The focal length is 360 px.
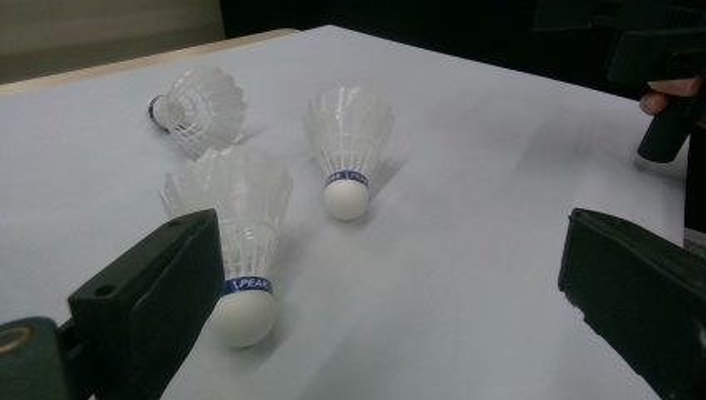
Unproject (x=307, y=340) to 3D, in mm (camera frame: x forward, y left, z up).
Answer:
(156, 20, -61)

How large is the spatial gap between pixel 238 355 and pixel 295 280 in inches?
1.75

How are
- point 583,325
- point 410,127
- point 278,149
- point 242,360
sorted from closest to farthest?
point 242,360 → point 583,325 → point 278,149 → point 410,127

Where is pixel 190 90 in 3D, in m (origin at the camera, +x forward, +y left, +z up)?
(0.240, 0.109, 0.073)

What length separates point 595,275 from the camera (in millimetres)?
80

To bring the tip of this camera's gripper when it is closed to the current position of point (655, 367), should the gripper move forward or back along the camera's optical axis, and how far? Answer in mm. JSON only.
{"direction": "back", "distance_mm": 47}

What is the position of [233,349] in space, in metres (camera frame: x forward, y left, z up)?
(0.151, 0.050, -0.062)

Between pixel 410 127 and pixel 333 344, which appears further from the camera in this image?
pixel 410 127

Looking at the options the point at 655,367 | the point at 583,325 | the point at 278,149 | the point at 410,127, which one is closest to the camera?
the point at 655,367

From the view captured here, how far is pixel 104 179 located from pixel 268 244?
0.15 meters

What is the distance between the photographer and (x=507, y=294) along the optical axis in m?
0.18

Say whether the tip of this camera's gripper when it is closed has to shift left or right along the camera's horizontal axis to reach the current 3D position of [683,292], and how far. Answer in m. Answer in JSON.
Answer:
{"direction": "right", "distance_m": 0.047}

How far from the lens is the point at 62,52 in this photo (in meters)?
1.01

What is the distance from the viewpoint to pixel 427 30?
85.4 centimetres

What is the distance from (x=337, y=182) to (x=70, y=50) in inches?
47.90

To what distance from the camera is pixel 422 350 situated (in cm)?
15.5

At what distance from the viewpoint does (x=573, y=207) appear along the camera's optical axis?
0.24m

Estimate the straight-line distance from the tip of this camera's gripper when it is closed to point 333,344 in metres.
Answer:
0.07

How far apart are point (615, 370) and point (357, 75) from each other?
0.36m

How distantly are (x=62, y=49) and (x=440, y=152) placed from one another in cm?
120.9

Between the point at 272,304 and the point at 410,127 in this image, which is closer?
the point at 272,304

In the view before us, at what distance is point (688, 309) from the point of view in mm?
60

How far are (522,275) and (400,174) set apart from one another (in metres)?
0.11

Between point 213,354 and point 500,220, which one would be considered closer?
point 213,354

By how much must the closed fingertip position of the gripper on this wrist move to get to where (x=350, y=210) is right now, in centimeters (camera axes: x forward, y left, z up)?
(9.3, 1.1, 0.2)

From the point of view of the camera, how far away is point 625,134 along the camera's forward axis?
0.33 meters

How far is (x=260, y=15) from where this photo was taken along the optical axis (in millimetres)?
1264
